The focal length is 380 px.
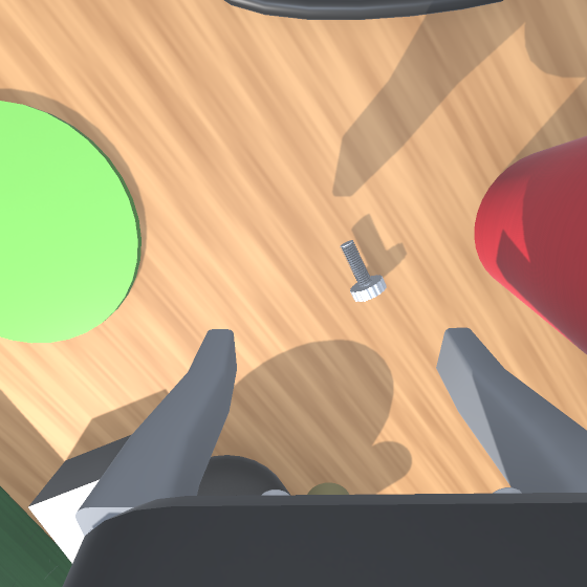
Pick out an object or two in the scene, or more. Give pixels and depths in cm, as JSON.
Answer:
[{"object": "coaster", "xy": [60, 230], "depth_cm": 15.5}, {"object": "bolt", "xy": [365, 282], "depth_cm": 15.6}]

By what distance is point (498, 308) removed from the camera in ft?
0.557

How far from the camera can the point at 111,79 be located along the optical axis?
0.470ft

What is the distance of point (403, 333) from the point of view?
6.81 inches

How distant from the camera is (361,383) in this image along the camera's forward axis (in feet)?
0.590

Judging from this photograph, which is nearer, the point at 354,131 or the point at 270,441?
the point at 354,131

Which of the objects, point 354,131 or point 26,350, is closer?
point 354,131

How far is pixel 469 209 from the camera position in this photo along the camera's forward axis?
0.517ft

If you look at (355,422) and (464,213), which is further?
(355,422)

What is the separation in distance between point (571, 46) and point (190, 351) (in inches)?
7.59

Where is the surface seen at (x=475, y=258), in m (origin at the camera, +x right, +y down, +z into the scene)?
(0.077, -0.015, 0.163)

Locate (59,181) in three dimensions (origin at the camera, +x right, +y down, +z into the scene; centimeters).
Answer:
(-9.1, -4.3, 15.0)

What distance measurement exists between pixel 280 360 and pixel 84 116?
0.126 meters

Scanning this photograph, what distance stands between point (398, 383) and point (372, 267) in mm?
57

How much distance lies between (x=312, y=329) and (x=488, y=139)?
0.104 metres

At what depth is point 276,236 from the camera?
16.0 centimetres

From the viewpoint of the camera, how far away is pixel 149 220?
0.519ft

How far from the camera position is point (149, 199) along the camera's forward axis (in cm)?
15.6
